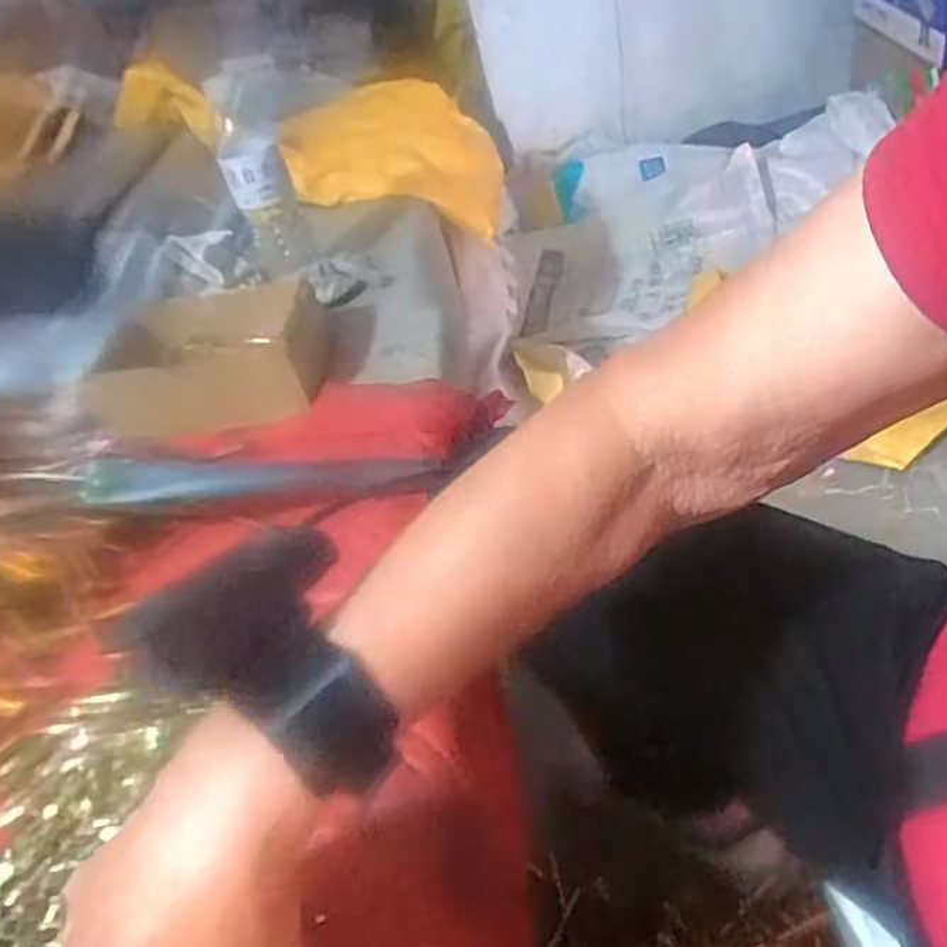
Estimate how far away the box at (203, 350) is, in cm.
76.3
